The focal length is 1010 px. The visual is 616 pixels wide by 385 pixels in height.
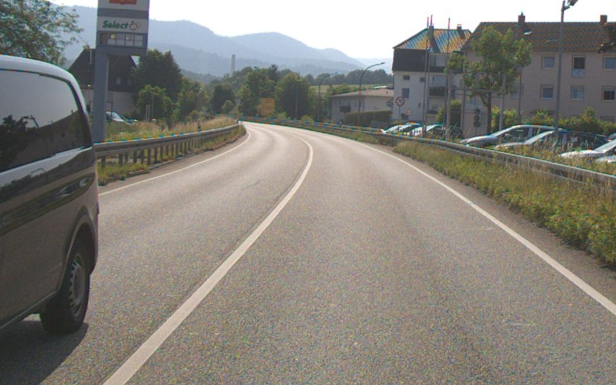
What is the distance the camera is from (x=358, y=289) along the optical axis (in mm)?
9332

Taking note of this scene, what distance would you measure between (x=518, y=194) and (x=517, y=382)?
39.0ft

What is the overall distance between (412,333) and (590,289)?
2750 millimetres

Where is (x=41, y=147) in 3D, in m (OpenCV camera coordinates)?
(-1.68, -0.28, 6.64)

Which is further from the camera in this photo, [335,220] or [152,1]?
[152,1]

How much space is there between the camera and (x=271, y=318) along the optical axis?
8094 mm

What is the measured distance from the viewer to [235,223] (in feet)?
49.6

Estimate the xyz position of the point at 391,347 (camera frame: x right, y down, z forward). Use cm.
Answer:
(58, 100, 700)

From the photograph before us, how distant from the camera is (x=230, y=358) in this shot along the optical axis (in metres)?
6.77

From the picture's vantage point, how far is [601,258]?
11307mm

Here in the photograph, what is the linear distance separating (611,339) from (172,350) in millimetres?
3076

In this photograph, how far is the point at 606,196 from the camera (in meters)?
12.1

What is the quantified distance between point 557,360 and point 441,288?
2.75m

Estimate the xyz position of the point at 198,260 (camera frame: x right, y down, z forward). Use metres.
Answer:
(-1.18, 0.70, 11.27)

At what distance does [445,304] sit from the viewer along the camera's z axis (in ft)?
27.8

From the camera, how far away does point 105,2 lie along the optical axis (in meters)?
38.7

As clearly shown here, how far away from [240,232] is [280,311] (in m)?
5.71

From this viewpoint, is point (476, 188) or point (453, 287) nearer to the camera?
point (453, 287)

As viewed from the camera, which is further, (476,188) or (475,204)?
(476,188)

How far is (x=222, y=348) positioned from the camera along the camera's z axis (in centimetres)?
693

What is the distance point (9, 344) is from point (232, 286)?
322 centimetres

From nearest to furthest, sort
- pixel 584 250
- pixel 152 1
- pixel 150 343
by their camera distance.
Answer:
pixel 150 343 → pixel 584 250 → pixel 152 1

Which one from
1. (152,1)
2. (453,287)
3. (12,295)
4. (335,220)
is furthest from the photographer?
(152,1)
